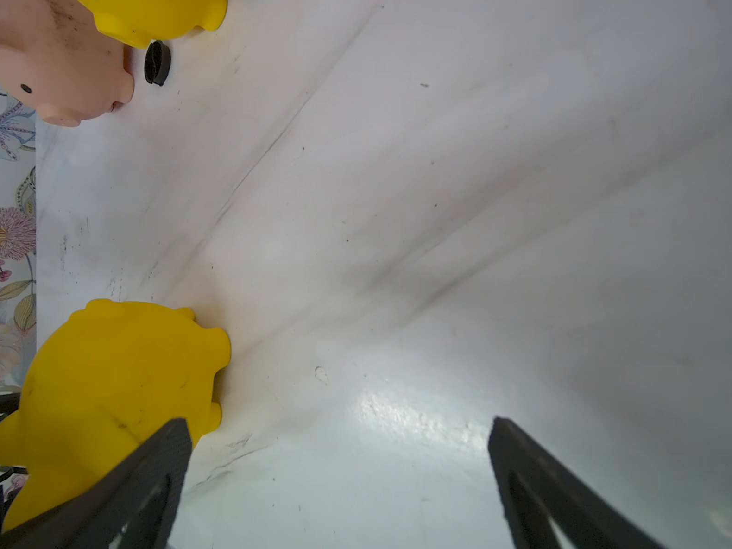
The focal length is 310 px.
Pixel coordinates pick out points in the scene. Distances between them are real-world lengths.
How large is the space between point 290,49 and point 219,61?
76 mm

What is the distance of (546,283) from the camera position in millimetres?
122

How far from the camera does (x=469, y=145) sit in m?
0.13

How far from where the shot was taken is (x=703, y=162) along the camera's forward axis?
10.2 centimetres

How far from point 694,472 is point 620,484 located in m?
0.02

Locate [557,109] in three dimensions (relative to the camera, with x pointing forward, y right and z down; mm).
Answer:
(118, 69, -56)

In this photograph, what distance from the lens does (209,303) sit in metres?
0.23

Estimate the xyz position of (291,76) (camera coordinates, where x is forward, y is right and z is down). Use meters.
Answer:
(0.182, -0.046, -0.112)

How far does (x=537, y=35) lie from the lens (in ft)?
0.39

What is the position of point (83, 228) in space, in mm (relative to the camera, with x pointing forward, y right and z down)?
(374, -375, -57)

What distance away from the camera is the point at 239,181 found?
8.21 inches

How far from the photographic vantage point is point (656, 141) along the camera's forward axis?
0.348 feet

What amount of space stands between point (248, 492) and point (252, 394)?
65 mm

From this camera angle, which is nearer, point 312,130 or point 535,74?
point 535,74

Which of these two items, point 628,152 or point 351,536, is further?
point 351,536

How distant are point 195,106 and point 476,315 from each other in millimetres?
253

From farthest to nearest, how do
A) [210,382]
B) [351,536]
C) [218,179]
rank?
1. [218,179]
2. [210,382]
3. [351,536]

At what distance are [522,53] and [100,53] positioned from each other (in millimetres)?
350

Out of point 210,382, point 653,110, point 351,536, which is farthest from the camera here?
point 210,382

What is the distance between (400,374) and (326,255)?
0.228 feet

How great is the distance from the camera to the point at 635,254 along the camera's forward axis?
11.0cm

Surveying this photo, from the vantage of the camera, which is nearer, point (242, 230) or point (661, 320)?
point (661, 320)

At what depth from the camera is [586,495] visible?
2.82 inches
